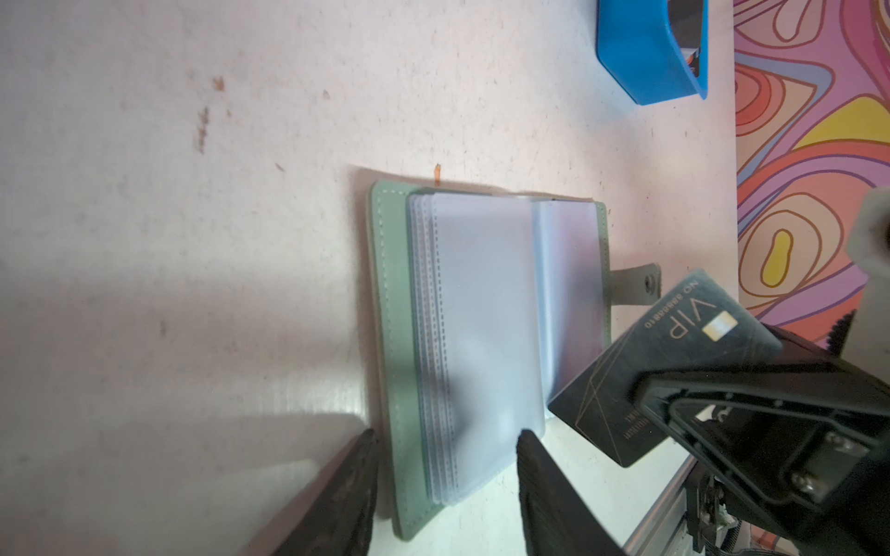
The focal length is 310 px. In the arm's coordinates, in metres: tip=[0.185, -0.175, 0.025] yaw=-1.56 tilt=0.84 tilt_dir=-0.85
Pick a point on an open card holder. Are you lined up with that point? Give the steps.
Open card holder: pixel (486, 337)
Going straight down, the gripper lands at: (427, 442)
Error right in the picture ≈ 0.024 m
Error up in the picture ≈ 0.030 m
Picture right, in the arm's axes = (cos(yaw), sin(yaw)) = (cos(-1.56), sin(-1.56)) = (0.011, -1.000)
Picture up, in the arm's axes = (-sin(yaw), cos(yaw)) = (1.000, 0.011)
Move = error right · picture right + error up · picture up = 0.024 · (0.011, -1.000) + 0.030 · (1.000, 0.011) = (0.030, -0.024) m
Goal = tip + move = (0.185, -0.175) + (0.030, -0.024) = (0.215, -0.199) m
Distance to move = √(0.030² + (-0.024)²) = 0.038 m
Lined up (within 0.02 m)? 0.038 ≥ 0.02, so no
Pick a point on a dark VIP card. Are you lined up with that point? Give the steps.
Dark VIP card: pixel (674, 360)
Going straight down, the gripper lands at: (427, 442)
Error right in the picture ≈ 0.102 m
Error up in the picture ≈ 0.017 m
Picture right, in the arm's axes = (cos(yaw), sin(yaw)) = (cos(-1.56), sin(-1.56)) = (0.011, -1.000)
Picture up, in the arm's axes = (-sin(yaw), cos(yaw)) = (1.000, 0.011)
Move = error right · picture right + error up · picture up = 0.102 · (0.011, -1.000) + 0.017 · (1.000, 0.011) = (0.018, -0.102) m
Goal = tip + move = (0.185, -0.175) + (0.018, -0.102) = (0.203, -0.277) m
Distance to move = √(0.018² + (-0.102)²) = 0.104 m
Lined up (within 0.02 m)? 0.104 ≥ 0.02, so no
